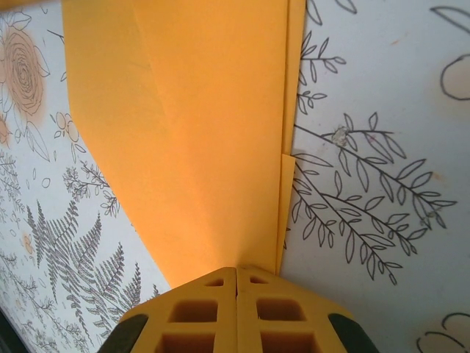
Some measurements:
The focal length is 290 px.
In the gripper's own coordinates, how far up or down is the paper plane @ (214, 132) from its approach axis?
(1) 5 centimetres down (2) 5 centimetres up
2
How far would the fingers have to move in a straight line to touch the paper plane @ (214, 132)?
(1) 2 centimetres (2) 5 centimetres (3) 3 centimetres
2
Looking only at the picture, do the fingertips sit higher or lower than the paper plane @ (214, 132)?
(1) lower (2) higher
1
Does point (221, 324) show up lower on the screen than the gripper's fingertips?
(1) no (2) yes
2
